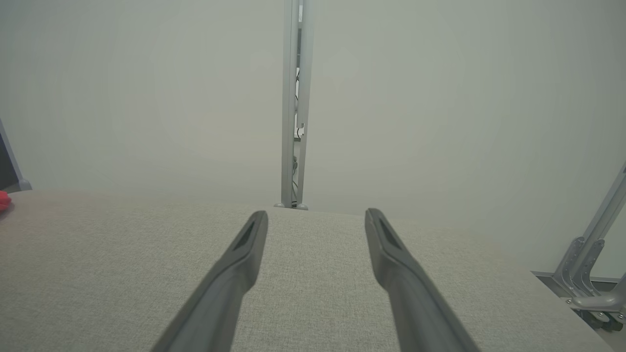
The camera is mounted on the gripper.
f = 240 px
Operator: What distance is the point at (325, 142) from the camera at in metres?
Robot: 0.712
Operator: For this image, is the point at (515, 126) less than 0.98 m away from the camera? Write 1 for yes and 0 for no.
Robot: 1
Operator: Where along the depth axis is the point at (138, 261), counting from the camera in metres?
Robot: 0.297
